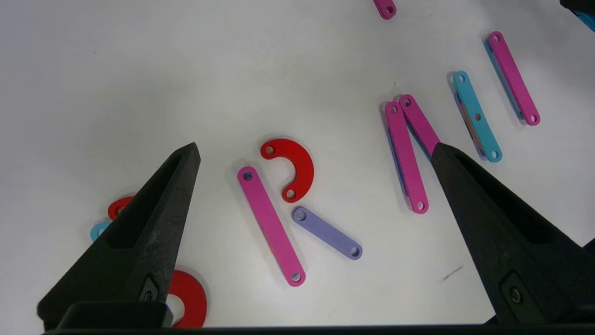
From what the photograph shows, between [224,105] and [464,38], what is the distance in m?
0.313

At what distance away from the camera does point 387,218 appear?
33.7 cm

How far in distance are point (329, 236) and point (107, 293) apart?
0.267 metres

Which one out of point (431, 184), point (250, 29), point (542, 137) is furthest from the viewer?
point (542, 137)

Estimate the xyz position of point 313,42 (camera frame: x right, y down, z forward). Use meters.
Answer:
(0.021, -0.137, 0.334)

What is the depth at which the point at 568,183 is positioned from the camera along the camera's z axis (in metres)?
0.395

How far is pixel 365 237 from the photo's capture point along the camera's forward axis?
1.081 feet

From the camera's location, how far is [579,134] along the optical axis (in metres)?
0.406

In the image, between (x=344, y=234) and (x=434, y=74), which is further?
(x=434, y=74)

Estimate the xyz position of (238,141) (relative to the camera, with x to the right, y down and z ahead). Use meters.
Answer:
(-0.057, -0.025, 0.309)

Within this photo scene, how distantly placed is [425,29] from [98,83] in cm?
37.0

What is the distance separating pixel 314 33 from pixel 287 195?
0.182m

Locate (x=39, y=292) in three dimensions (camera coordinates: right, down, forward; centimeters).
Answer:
(-22.5, 11.2, 26.2)

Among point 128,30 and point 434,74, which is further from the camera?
point 434,74

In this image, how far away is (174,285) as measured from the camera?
0.280m

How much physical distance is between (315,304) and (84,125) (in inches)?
11.34

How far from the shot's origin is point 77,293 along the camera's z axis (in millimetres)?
64

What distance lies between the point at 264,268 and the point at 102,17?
0.968 ft

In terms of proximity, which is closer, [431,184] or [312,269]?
[312,269]

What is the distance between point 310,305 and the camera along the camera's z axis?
0.311m

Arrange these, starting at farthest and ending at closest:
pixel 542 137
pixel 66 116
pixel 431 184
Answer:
pixel 542 137
pixel 431 184
pixel 66 116

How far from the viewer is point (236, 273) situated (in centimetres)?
29.8

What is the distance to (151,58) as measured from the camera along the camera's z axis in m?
0.297
